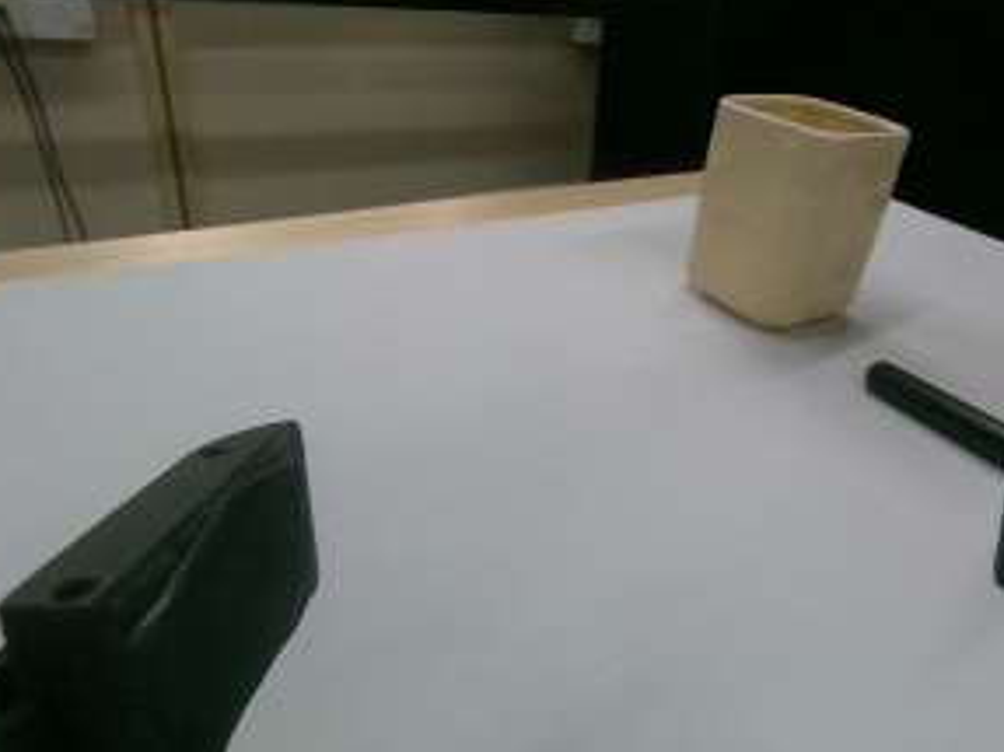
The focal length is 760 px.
**For a two-finger grasp, how wide is the cup seen at (806, 152)?**
93 millimeters

